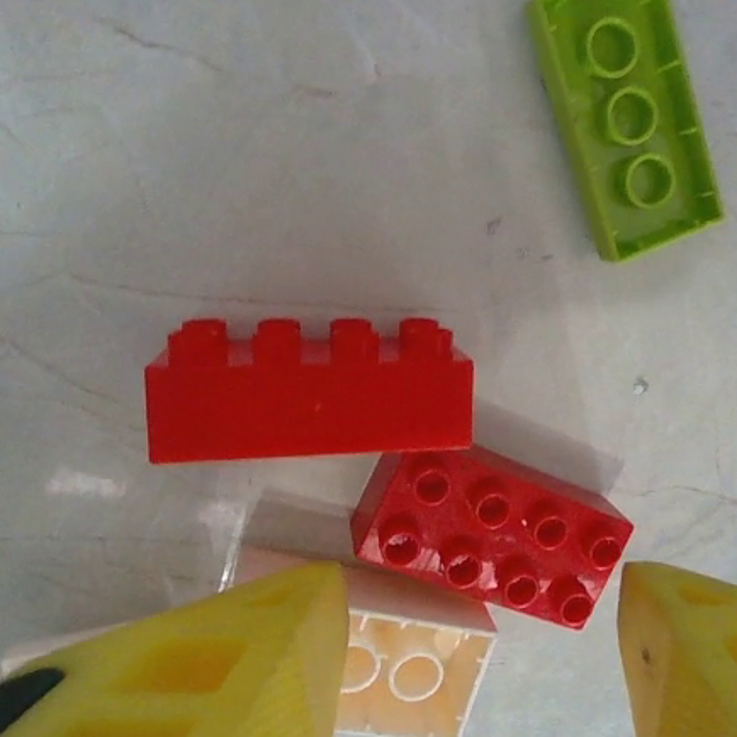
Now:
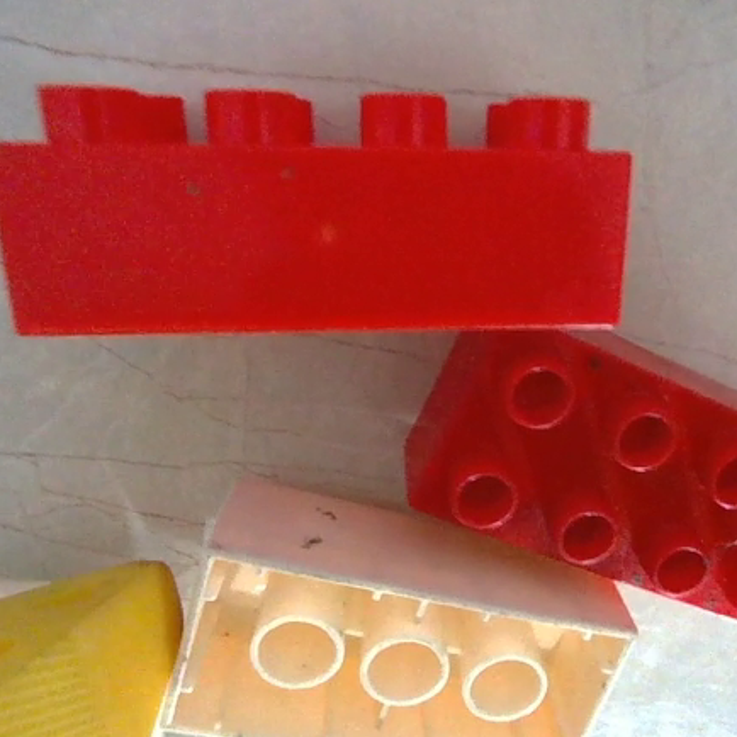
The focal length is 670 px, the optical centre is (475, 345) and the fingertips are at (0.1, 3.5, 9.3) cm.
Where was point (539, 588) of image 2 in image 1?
[435, 606]
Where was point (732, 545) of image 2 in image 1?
[551, 574]
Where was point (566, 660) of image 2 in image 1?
[454, 655]
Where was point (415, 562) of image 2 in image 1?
[357, 593]
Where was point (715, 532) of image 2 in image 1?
[540, 565]
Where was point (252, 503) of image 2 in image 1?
[252, 562]
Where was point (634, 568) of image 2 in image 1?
[493, 590]
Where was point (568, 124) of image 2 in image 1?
[441, 342]
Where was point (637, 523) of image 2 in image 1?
[493, 562]
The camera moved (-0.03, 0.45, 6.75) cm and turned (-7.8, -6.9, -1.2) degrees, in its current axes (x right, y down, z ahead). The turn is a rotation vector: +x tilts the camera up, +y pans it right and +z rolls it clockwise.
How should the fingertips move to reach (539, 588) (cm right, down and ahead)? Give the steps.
Match in image 1: (435, 606)
Lens distortion: small
Corrected for the turn = (435, 606) rotated by (7.8, 6.9, 1.2) degrees = (512, 505)
Disparity in y = 505 - 588 = -83 px
Pixels from centre = 505 - 345 = 160 px
Depth = (focal length × move down - pixels from centre × move ahead) / disparity = (670 × 0.45 - 160 × 6.75) / (-83) = (301.5 - 1080) / (-83) = -778.5 / (-83) = 9.4 cm
Right of the camera = (x - centre x) × depth / focal length = (539 - 475) × 9.4 / 670 = 0.9 cm
Down from the camera = (y - centre y) × depth / focal length = (588 - 345) × 9.4 / 670 = 3.4 cm
From the fingertips = (right, down, depth) - fingertips = (0.9, 3.4, 9.4) - (0.1, 3.5, 9.3) = (0.8, -0.1, 0.1) cm
Between the fingers? yes
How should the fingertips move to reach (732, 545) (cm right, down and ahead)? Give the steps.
Match in image 1: (551, 574)
Lens distortion: small
Corrected for the turn = (551, 574) rotated by (7.8, 6.9, 1.2) degrees = (626, 482)
Disparity in x = 626 - 732 = -106 px
Pixels from centre = 626 - 475 = 151 px
Depth = (focal length × move right - pixels from centre × move ahead) / disparity = (670 × (-0.03) - 151 × 6.75) / (-106) = (-20.1 - 1019.25) / (-106) = -1039.35 / (-106) = 9.8 cm
Right of the camera = (x - centre x) × depth / focal length = (732 - 475) × 9.8 / 670 = 3.8 cm
Down from the camera = (y - centre y) × depth / focal length = (545 - 345) × 9.8 / 670 = 2.9 cm
From the fingertips = (right, down, depth) - fingertips = (3.8, 2.9, 9.8) - (0.1, 3.5, 9.3) = (3.7, -0.6, 0.5) cm
Between the fingers? maybe
